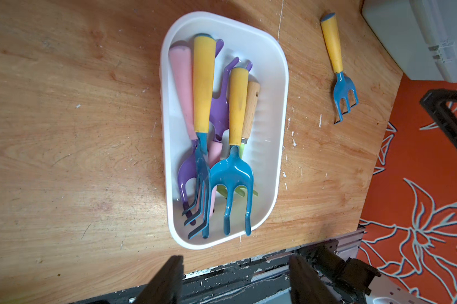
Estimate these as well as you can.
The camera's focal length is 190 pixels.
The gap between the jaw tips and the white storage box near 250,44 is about 23.0 centimeters.
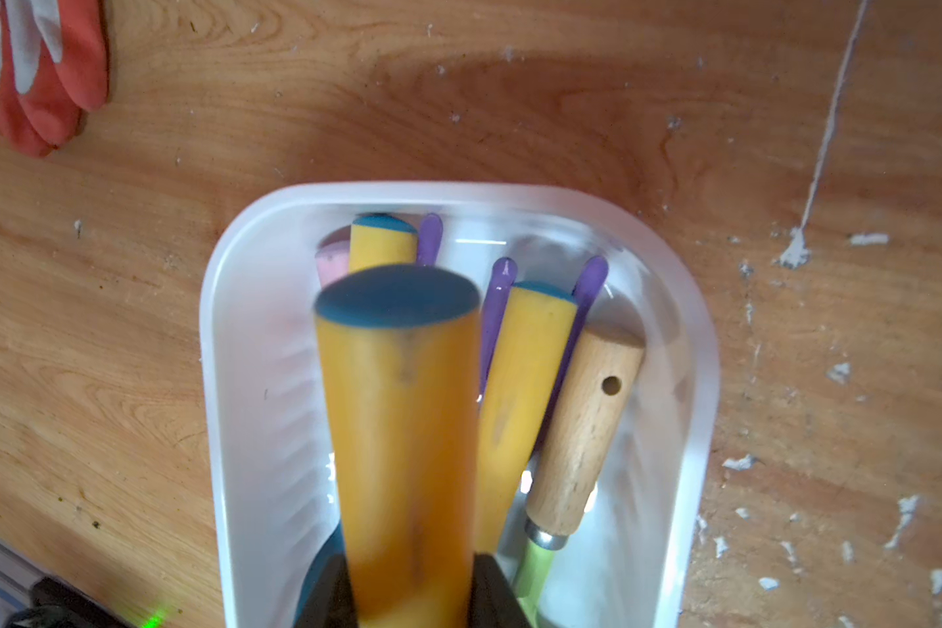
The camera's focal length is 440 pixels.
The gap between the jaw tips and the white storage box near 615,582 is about 13.9 centimeters.
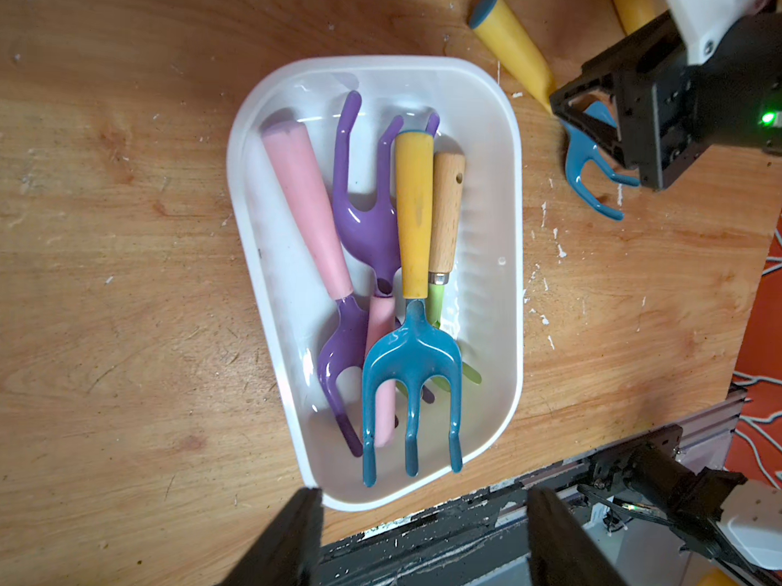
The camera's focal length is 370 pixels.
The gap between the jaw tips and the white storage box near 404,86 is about 20.0 centimeters.
